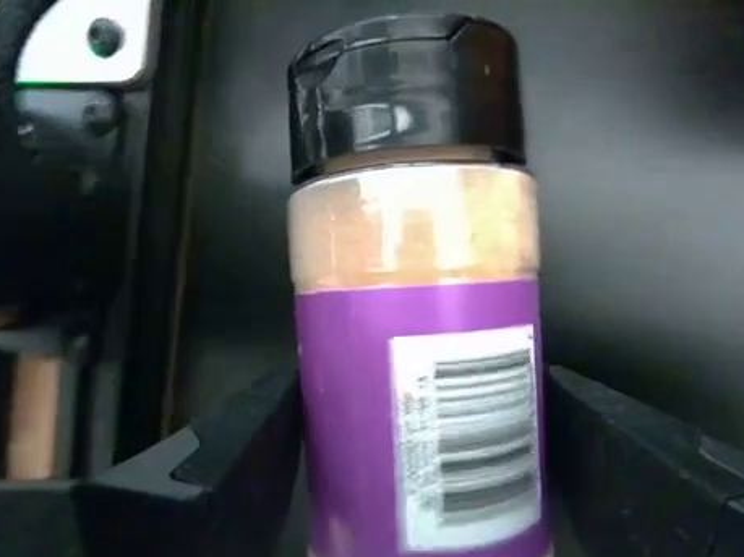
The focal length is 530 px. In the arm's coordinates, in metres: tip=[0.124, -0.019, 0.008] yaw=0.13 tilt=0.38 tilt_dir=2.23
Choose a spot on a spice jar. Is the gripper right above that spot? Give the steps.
Spice jar: pixel (417, 277)
Going straight down, the gripper lands at: (408, 388)
Gap right in the image: about 0.005 m
Gap up in the image: about 0.023 m
Image right, in the arm's axes = (cos(yaw), sin(yaw)) = (cos(0.13), sin(0.13)) = (0.992, 0.130)
Image up, in the arm's axes = (-sin(yaw), cos(yaw)) = (-0.130, 0.992)
Move = gap right * image right + gap up * image up = 0.005 * (0.992, 0.130) + 0.023 * (-0.130, 0.992) = (0.002, 0.023) m
Goal = tip + move = (0.124, -0.019) + (0.002, 0.023) = (0.126, 0.004) m
Distance to move = sqrt(0.002^2 + 0.023^2) = 0.023 m
Lined up (within 0.02 m)? 0.023 >= 0.02, so no
